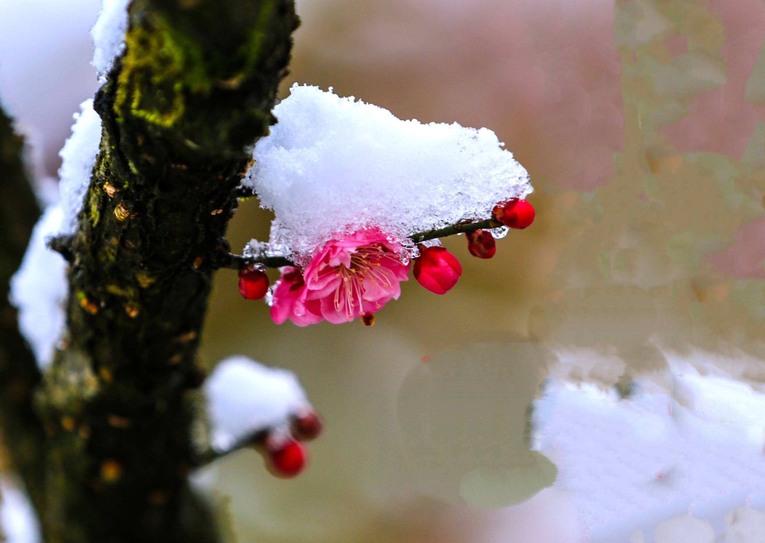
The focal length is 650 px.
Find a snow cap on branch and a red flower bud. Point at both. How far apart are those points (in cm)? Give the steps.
Snow cap on branch: at (372, 171), depth: about 11.9 cm
Red flower bud: at (437, 269), depth: about 12.3 cm
Offset in the image plane: about 2.1 cm
Depth offset = 12.3 - 11.9 = 0.4 cm
Total distance = sqrt(offset in the image plane^2 + depth offset^2) = sqrt(2.1^2 + 0.4^2) = 2.1 cm
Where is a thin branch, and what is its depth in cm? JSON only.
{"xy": [416, 237], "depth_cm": 11.9}
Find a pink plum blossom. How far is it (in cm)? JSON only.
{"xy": [341, 281], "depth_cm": 12.5}
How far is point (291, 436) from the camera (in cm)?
16.0
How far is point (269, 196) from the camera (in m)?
0.118
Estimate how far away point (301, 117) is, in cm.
12.0
